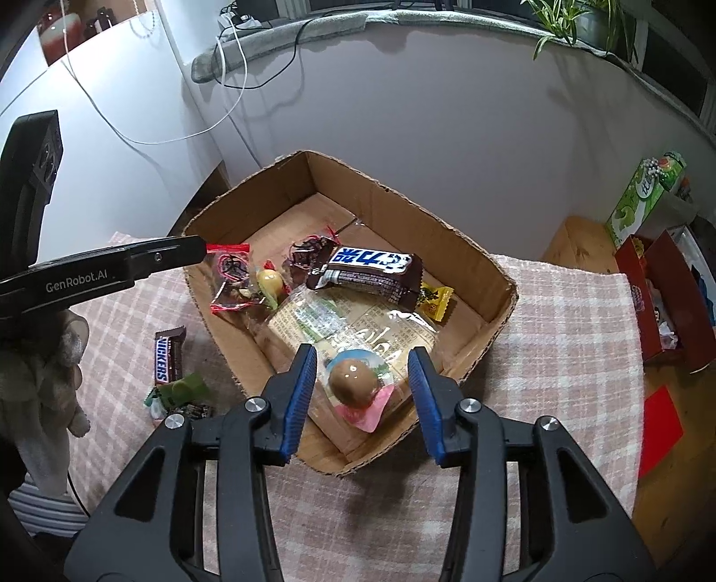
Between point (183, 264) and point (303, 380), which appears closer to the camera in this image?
point (303, 380)

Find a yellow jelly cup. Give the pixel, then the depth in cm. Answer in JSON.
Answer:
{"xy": [270, 281], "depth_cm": 21.8}

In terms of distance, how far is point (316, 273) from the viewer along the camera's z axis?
200mm

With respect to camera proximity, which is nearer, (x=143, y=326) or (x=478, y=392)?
(x=478, y=392)

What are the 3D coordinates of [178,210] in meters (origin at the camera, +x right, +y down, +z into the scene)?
(-0.449, -0.180, 0.561)

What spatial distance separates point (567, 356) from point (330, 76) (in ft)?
1.95

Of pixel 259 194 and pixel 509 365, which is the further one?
pixel 259 194

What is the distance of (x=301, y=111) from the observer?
523 millimetres

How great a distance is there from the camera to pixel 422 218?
206 mm

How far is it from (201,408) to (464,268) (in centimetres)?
25.2

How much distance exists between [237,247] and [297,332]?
0.408ft

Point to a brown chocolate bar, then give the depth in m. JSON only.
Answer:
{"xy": [368, 271], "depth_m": 0.178}

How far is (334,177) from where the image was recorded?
10.64 inches

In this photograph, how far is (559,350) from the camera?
0.19 metres

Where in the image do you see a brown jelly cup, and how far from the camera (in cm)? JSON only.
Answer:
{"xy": [353, 382], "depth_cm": 14.4}

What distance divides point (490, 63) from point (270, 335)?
552 mm

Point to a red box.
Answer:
(662, 295)

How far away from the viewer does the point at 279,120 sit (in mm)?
550

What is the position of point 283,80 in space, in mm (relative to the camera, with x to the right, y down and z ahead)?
(-164, -434, 457)

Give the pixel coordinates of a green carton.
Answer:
(645, 192)

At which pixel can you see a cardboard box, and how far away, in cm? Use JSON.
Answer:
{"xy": [497, 273], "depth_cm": 17.0}

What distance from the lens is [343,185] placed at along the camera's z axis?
0.869ft

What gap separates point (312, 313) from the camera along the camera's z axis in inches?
7.68
